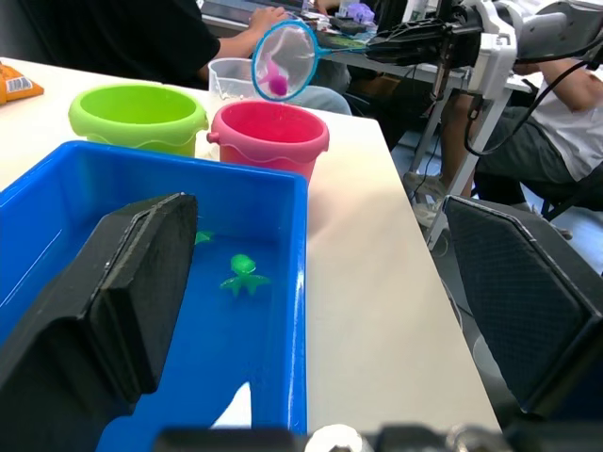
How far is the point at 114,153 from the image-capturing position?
29.7cm

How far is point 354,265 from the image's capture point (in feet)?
1.198

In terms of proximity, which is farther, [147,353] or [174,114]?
[174,114]

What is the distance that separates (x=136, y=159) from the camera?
30.1 cm

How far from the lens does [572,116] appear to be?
1.113 meters

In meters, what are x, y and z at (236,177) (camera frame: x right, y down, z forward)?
(-0.052, -0.039, 0.306)

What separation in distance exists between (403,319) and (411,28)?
0.977ft

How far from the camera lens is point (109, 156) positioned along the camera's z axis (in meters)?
0.298

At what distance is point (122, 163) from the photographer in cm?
30.2

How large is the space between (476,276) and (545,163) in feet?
4.416

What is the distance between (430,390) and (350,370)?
0.060 metres

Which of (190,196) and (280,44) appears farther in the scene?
(280,44)

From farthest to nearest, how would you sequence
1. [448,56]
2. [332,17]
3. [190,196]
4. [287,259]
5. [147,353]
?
[332,17], [448,56], [287,259], [190,196], [147,353]

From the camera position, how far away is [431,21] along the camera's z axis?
0.391m

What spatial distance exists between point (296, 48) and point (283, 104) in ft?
0.220

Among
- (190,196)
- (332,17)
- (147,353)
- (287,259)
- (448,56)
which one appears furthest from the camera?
(332,17)

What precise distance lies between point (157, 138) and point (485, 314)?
11.90 inches

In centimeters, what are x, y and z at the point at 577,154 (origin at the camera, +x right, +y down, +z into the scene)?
(85.7, -21.4, 112.9)

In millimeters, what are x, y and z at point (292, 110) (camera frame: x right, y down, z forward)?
(-8, -123, 400)

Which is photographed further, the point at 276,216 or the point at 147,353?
the point at 276,216

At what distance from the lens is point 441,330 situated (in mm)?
314

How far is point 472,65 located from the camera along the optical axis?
396 millimetres

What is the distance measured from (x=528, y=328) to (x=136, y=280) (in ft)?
0.229
